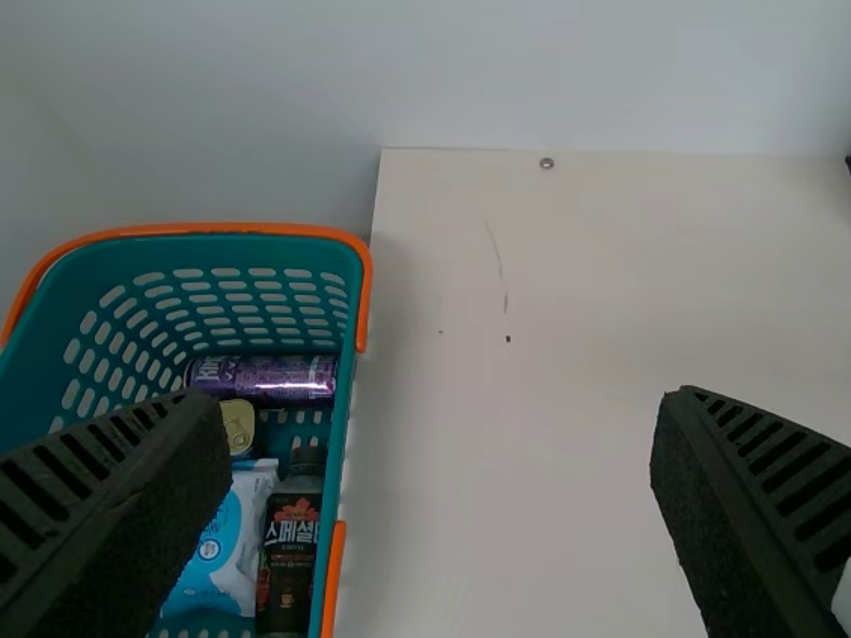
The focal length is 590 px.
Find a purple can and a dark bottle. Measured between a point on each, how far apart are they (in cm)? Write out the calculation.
Purple can: at (273, 382), depth: about 57.9 cm
Dark bottle: at (289, 540), depth: about 49.5 cm
Gap in the image plane: about 13.6 cm
Depth gap = 57.9 - 49.5 = 8.4 cm
Total distance = sqrt(gap in the image plane^2 + depth gap^2) = sqrt(13.6^2 + 8.4^2) = 16.0 cm
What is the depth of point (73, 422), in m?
0.479
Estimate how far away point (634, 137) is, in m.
0.599
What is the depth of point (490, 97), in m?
0.558
